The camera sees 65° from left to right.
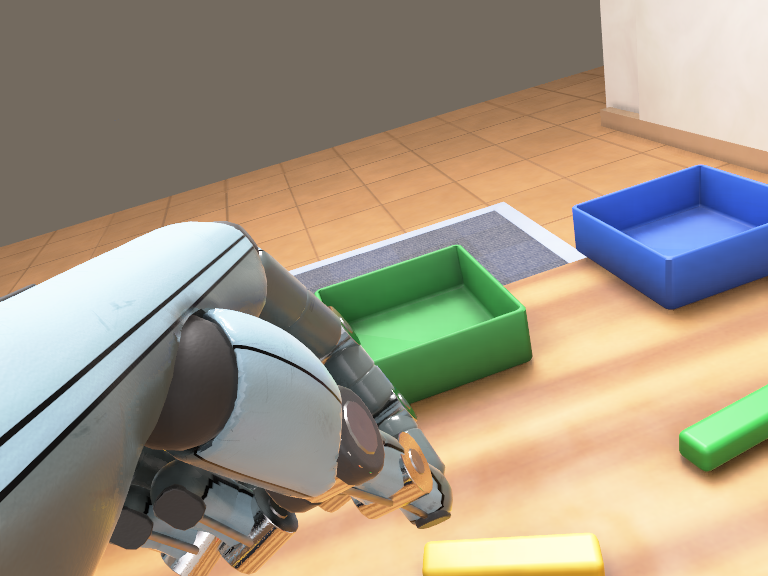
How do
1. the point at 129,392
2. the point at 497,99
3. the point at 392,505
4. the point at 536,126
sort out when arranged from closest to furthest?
the point at 129,392, the point at 392,505, the point at 536,126, the point at 497,99

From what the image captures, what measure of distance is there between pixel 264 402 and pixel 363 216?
287.1 centimetres

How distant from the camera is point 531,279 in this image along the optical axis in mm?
395

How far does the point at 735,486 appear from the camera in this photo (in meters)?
0.226

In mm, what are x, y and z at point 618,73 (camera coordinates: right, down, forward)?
(1228, -1123, 3138)

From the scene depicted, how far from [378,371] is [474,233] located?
227.0 cm

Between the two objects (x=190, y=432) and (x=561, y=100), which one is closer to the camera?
(x=190, y=432)

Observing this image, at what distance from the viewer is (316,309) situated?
0.183m

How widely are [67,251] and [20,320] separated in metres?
4.018

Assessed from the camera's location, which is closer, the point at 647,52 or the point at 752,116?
the point at 752,116

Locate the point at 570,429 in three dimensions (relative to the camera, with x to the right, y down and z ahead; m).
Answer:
(0.084, 0.064, 0.271)

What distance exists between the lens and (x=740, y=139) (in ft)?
7.840

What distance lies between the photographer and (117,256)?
110mm

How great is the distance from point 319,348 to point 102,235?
13.062 feet

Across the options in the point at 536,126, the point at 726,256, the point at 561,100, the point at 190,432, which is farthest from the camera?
the point at 561,100

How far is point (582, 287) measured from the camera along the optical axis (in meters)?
0.372

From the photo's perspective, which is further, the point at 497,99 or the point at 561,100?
the point at 497,99

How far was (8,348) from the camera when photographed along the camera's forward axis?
0.228 feet

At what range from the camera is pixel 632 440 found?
25.7cm

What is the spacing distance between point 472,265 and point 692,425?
0.528 feet

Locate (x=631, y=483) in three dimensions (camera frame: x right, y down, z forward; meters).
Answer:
(0.098, 0.078, 0.238)

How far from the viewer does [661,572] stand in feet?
0.668

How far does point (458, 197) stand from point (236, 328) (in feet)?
9.278
